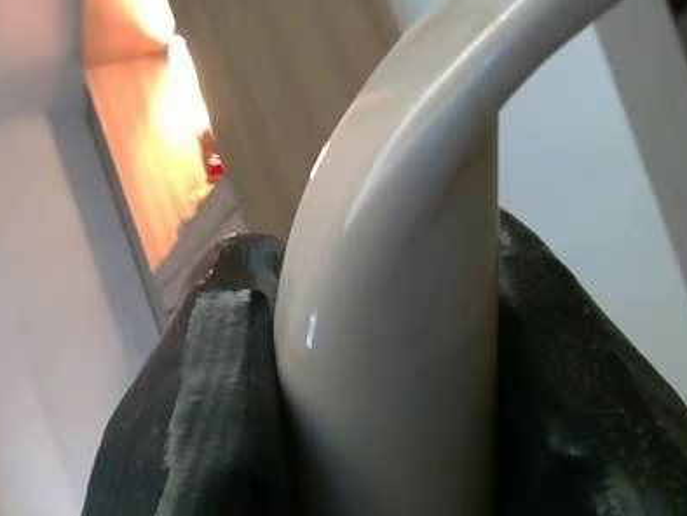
How far is the spot at 379,441 from where the picture was taken?
About 0.061 m

From where this photo was taken, how far away is the spot at 647,243?
About 1.015 m

Report the depth value at the spot at 304,335.
About 0.061 m

Which would the camera see as farther away: the spot at 398,473 or the spot at 600,81?
The spot at 600,81

Distance of the spot at 318,490 from the lens?
About 0.063 m

Estimate the distance from the camera to the spot at 328,424.
About 0.061 m

